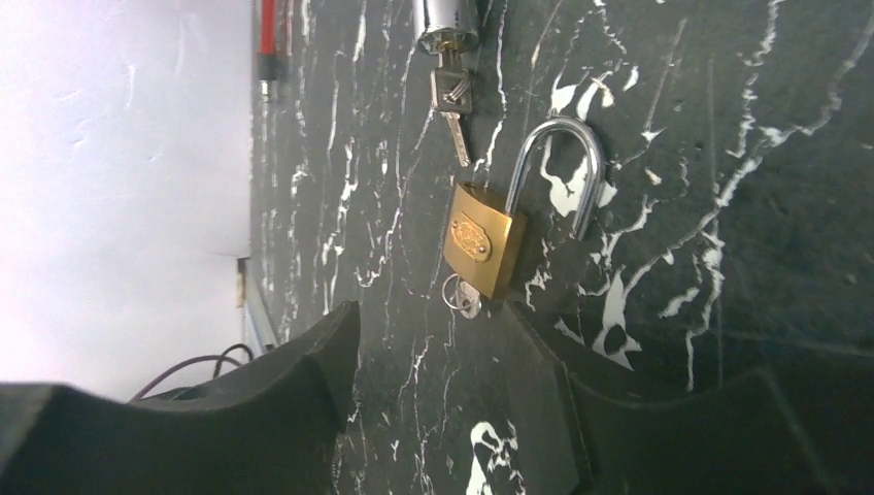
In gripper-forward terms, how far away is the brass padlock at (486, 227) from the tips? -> ~2.4 centimetres
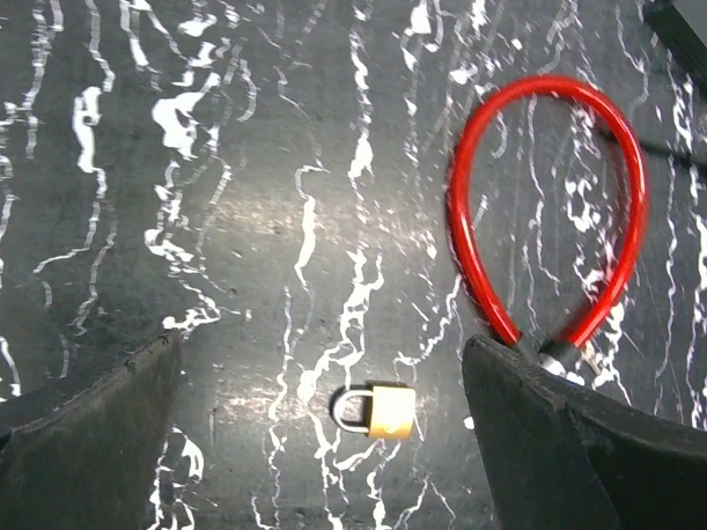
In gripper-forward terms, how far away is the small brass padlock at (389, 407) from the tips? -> ~7.4 centimetres
